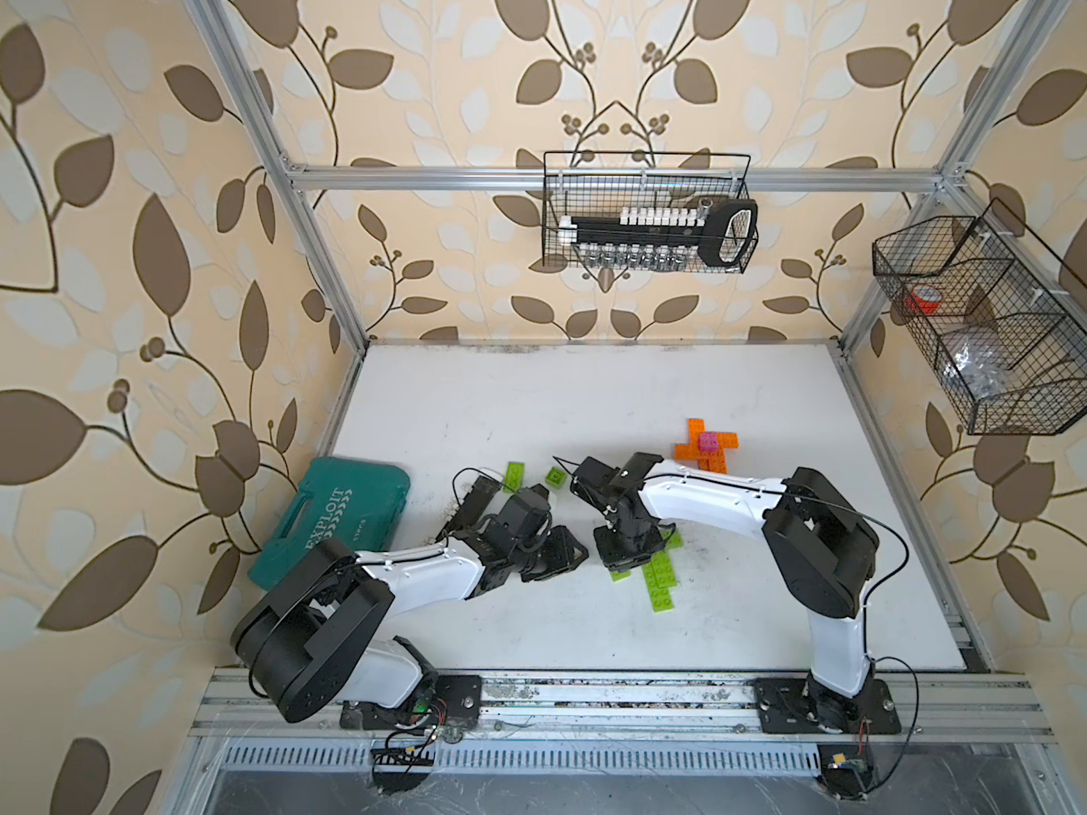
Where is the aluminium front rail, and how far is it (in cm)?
(268, 705), 76.4 cm
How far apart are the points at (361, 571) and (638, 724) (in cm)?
50.0
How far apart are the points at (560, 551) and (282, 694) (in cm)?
42.5
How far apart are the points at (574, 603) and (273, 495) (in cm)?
58.1
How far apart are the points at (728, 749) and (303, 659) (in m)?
0.599
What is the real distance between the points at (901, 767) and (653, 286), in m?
0.909
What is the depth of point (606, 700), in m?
0.766
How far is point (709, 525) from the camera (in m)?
0.594
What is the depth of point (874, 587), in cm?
53.0
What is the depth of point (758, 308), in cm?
118.9
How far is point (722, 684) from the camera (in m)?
0.783
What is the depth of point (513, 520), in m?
0.701
